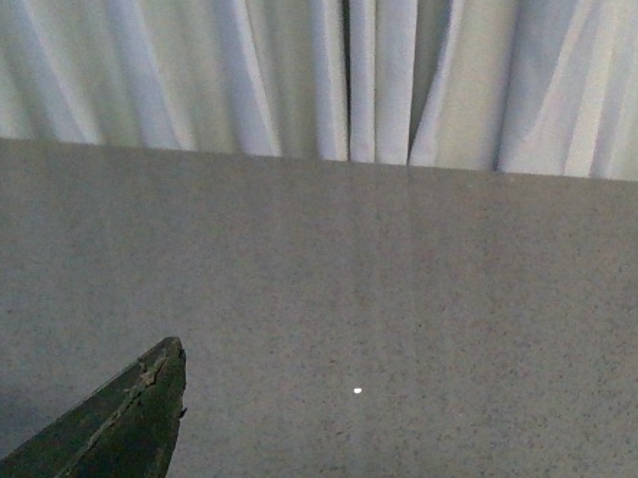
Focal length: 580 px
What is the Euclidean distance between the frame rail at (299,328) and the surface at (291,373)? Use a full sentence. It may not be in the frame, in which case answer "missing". missing
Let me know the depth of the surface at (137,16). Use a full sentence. The photo places the surface at (137,16) at a depth of 0.670 metres.
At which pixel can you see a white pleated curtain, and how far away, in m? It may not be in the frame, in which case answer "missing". (376,6), 0.566 metres
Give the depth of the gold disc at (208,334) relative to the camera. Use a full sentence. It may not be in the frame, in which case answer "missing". missing
